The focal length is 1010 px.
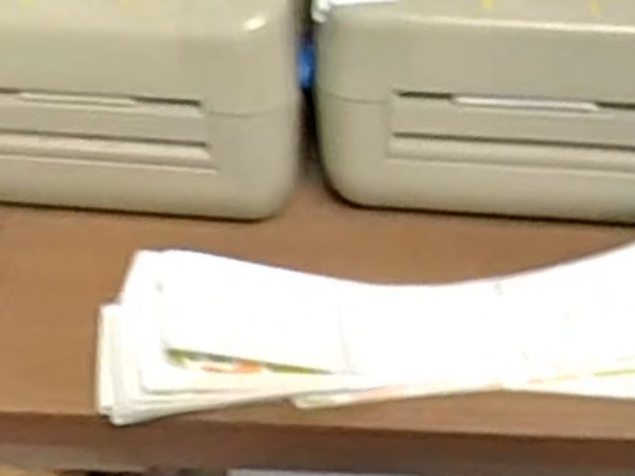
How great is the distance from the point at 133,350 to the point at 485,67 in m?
0.20

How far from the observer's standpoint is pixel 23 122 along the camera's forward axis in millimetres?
480

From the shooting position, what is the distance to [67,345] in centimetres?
47.5

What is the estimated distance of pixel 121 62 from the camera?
45.1cm

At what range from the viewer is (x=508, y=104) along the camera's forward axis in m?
0.46

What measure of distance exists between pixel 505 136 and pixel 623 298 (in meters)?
0.10

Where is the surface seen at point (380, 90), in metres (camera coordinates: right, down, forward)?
(0.029, -0.068, 0.464)

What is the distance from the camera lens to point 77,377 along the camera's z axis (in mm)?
463

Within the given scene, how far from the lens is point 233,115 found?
45.9cm

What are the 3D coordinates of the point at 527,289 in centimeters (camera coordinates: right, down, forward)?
(10.2, 2.5, 48.9)

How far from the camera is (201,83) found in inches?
17.81

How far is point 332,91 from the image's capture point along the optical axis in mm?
471

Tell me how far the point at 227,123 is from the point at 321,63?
5.2 cm

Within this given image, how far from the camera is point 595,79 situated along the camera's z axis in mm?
451

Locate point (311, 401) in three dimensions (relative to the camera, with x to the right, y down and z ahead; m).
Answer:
(-0.002, 0.072, 0.449)

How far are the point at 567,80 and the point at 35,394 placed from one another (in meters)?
0.28

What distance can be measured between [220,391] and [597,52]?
221 millimetres
